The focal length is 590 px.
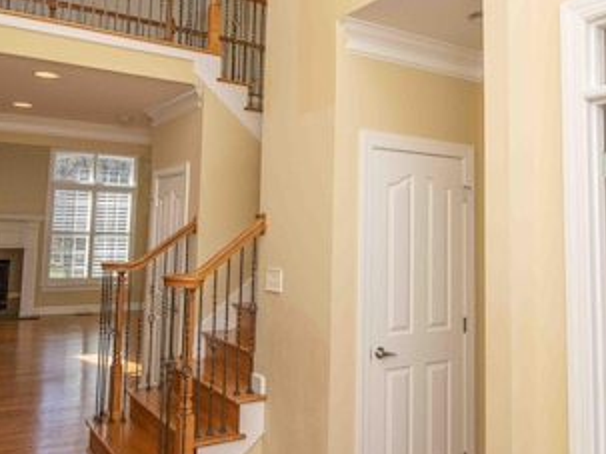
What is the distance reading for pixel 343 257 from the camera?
3180 millimetres

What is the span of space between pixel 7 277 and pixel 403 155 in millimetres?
9270

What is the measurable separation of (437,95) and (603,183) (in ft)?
5.39

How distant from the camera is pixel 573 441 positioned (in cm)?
209

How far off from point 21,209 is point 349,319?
30.1 feet

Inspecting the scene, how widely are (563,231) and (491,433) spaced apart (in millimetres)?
799

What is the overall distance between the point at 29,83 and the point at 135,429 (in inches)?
114

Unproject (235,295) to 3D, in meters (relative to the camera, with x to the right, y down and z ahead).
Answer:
(-0.55, 0.54, 4.99)

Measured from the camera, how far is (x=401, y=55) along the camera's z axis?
11.0 feet

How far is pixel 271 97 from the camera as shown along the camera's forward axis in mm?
3745

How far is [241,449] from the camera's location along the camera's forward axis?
3676 millimetres

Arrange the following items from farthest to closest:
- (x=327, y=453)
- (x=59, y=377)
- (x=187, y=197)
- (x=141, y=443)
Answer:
1. (x=59, y=377)
2. (x=187, y=197)
3. (x=141, y=443)
4. (x=327, y=453)

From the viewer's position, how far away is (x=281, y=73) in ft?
12.0

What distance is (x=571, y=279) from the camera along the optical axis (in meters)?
2.06

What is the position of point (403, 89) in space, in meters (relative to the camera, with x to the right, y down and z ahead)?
(0.59, -0.82, 3.39)

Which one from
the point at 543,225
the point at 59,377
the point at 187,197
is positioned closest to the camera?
the point at 543,225

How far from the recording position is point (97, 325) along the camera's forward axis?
10138 mm

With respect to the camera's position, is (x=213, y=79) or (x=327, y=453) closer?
(x=327, y=453)

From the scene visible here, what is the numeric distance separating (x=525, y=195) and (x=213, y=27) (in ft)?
11.1

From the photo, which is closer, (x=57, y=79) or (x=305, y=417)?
(x=305, y=417)

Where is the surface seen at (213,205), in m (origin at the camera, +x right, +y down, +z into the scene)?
(-0.69, -0.19, 4.69)

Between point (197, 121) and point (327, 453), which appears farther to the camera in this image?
point (197, 121)

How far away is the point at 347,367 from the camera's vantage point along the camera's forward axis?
323cm
